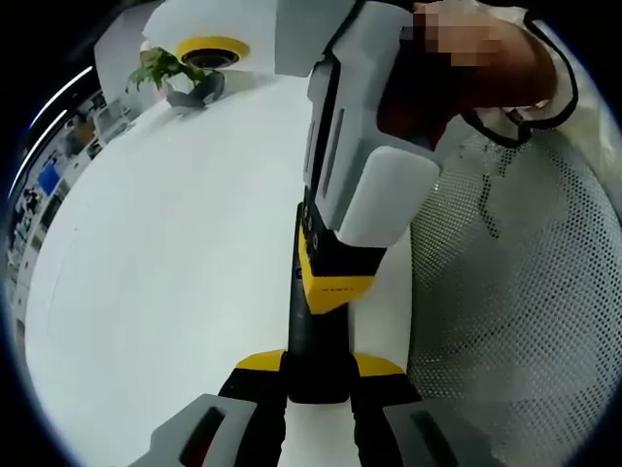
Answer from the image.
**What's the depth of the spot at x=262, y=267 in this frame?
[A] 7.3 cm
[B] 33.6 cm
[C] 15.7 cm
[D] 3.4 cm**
C

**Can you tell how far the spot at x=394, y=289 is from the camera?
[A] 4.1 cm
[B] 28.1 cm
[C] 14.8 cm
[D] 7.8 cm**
C

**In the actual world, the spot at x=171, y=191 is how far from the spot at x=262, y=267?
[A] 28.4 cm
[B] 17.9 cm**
B

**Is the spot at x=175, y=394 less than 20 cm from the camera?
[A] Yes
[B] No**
A

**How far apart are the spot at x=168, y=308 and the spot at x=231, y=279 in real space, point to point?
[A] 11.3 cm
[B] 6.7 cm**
B

